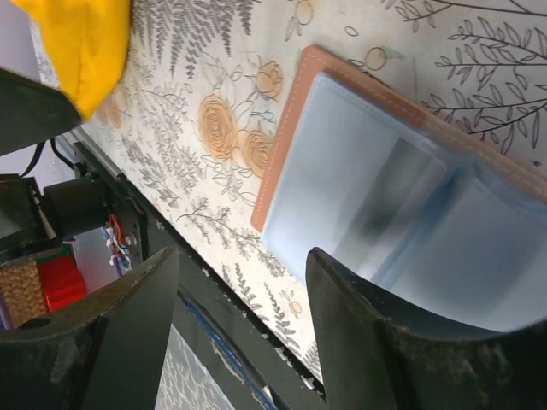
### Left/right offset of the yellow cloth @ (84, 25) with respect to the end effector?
124 mm left

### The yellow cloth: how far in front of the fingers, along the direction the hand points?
214 mm

